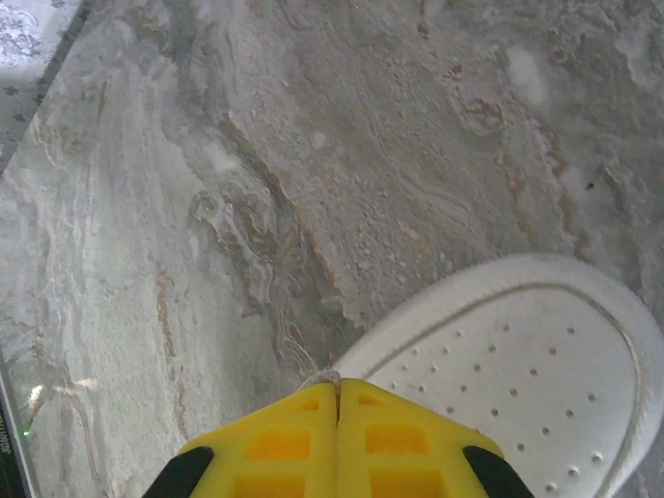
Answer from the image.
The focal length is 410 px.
Need depth of the point at <559, 19> from the camera.
184mm
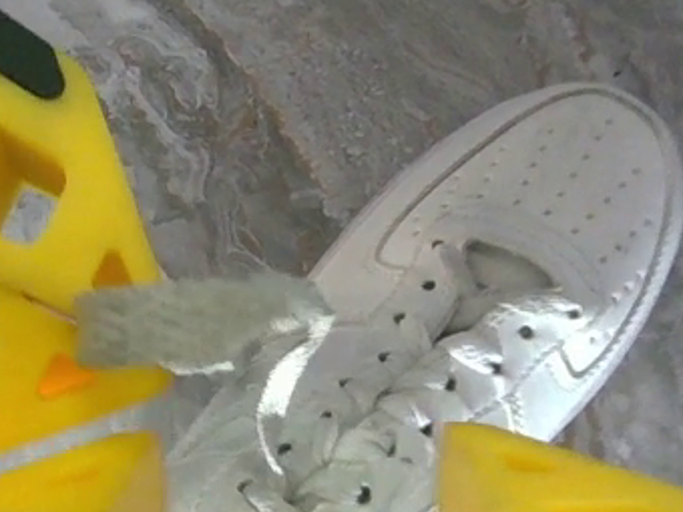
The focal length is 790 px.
Need depth of the point at <613, 492> from the camera.
77mm
